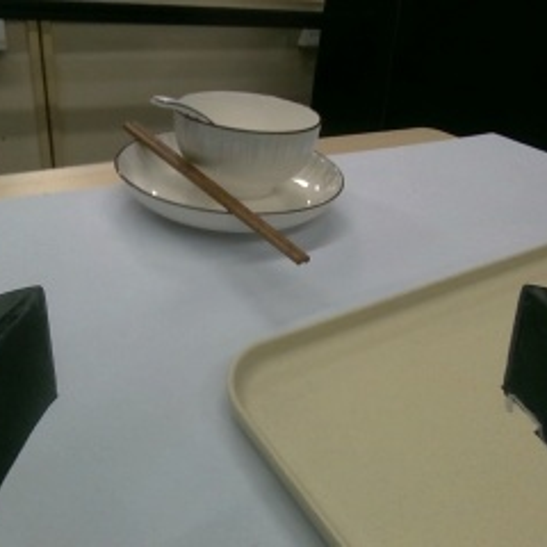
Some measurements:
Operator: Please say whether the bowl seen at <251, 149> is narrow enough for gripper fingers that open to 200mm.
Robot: yep
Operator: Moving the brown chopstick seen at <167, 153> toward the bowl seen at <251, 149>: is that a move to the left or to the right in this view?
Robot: right
